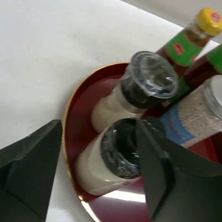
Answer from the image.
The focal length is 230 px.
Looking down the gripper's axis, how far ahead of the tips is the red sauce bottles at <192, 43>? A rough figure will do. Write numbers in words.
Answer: Fourteen centimetres
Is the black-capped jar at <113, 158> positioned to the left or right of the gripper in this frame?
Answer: Right
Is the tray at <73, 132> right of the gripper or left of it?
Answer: Left
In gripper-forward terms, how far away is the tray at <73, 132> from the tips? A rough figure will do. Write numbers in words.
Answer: Nine centimetres
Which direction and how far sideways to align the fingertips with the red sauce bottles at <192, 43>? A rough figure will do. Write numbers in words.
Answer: Right by eleven centimetres
